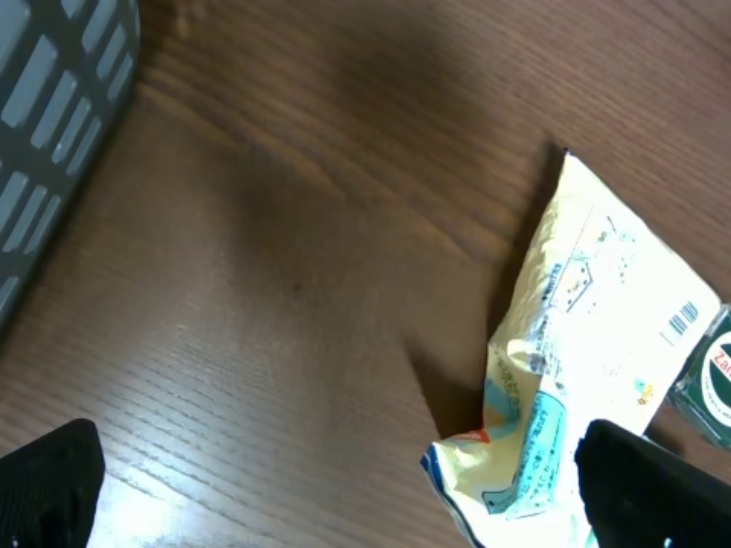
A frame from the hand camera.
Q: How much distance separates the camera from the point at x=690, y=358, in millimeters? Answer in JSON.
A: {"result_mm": 290}
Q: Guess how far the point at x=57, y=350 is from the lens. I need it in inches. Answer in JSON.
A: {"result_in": 9.3}
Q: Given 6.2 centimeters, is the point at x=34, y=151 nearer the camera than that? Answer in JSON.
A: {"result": false}
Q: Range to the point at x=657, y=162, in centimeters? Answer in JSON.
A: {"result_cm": 32.4}
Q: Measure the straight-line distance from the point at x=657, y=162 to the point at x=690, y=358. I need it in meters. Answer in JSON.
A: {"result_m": 0.124}
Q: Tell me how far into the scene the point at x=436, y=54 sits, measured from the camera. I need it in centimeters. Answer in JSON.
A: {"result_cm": 29.3}
